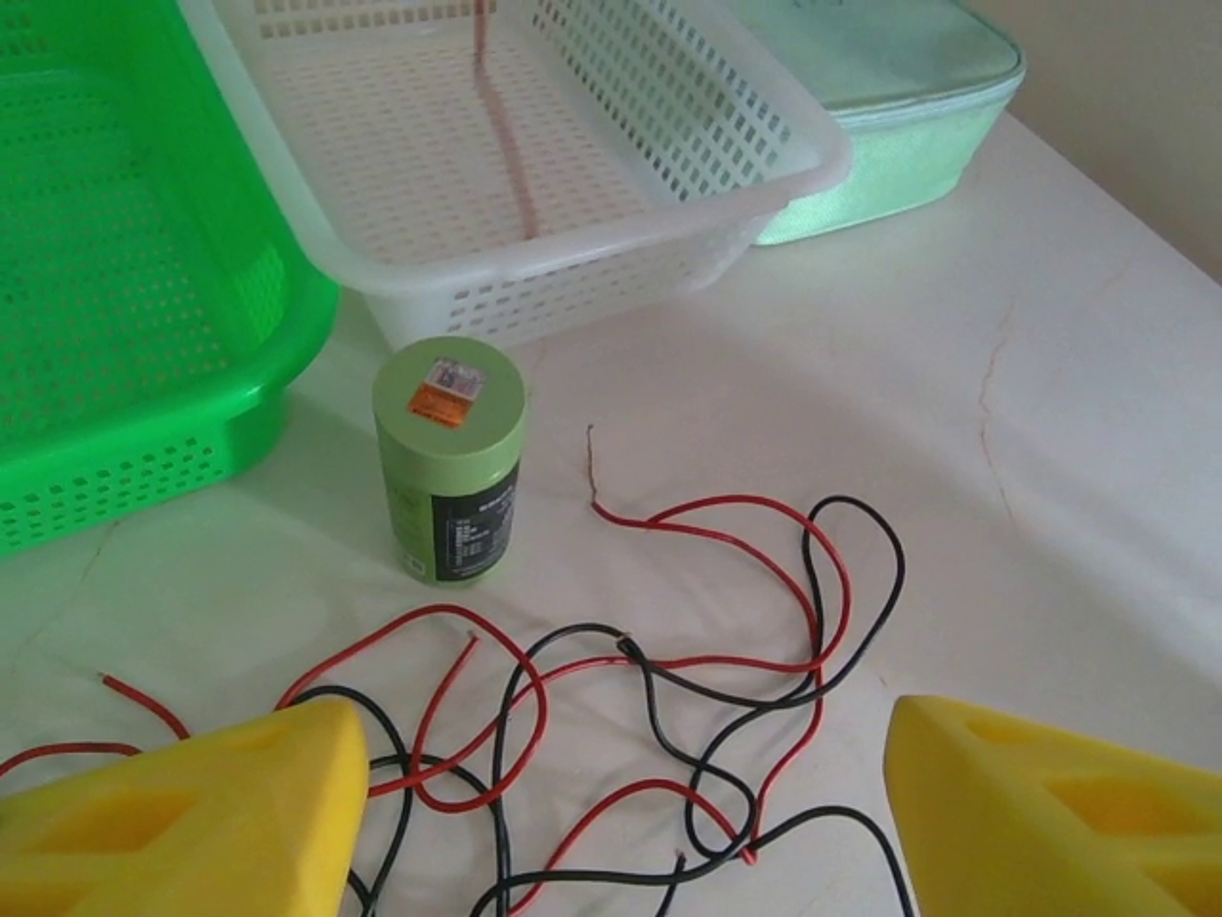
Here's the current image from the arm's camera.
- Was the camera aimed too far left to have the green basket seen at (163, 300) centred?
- no
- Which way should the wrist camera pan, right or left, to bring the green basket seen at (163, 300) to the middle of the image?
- left
